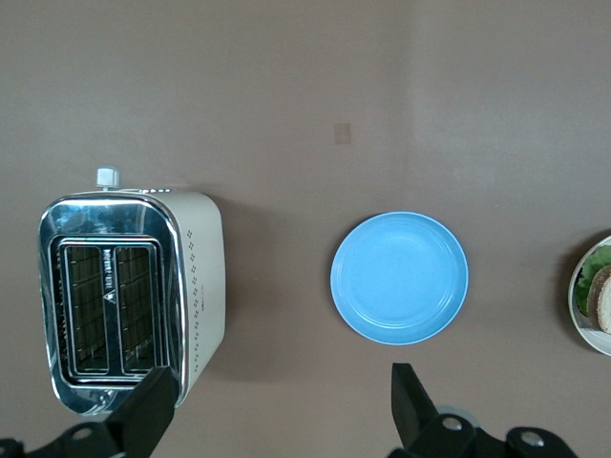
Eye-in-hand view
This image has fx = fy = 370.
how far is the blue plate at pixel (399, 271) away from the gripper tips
The blue plate at pixel (399, 271) lies roughly 412 millimetres from the fingertips.
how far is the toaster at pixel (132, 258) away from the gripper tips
The toaster at pixel (132, 258) lies roughly 296 millimetres from the fingertips.
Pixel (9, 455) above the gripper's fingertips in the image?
No.
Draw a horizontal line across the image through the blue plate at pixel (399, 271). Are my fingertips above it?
No.
